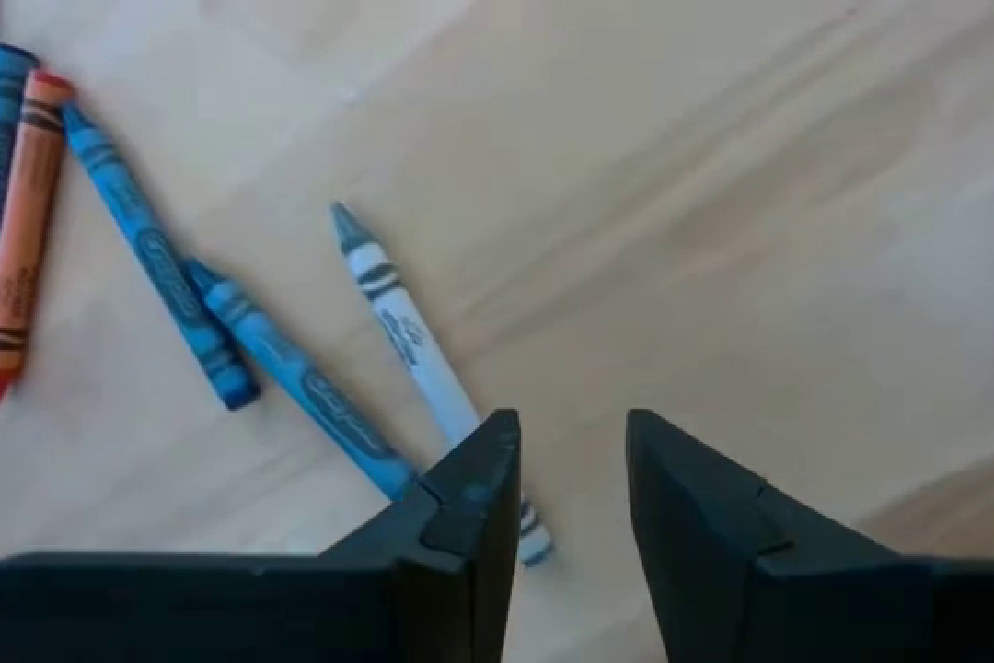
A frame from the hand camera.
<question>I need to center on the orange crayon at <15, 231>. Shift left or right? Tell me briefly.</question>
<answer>Going by the photo, left.</answer>
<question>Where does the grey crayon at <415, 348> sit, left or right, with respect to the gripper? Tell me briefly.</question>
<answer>The grey crayon at <415, 348>? left.</answer>
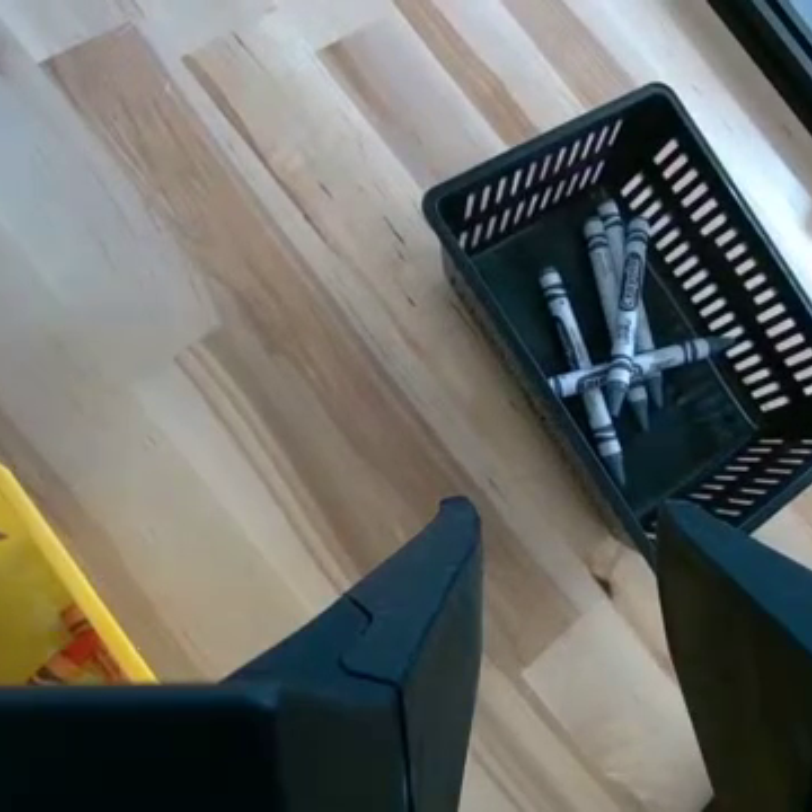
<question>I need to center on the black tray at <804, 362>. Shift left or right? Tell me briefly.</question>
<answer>Going by the photo, right.</answer>
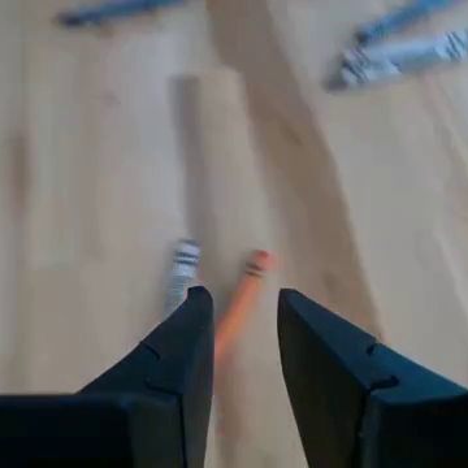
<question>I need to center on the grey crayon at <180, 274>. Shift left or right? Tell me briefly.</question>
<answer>Going by the photo, left.</answer>
